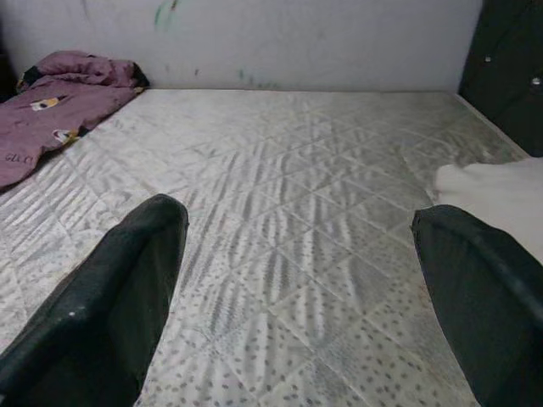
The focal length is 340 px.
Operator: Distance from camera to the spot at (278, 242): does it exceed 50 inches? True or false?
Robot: False
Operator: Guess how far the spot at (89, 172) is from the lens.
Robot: 34.5 inches
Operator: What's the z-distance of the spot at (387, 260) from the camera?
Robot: 23.9 inches
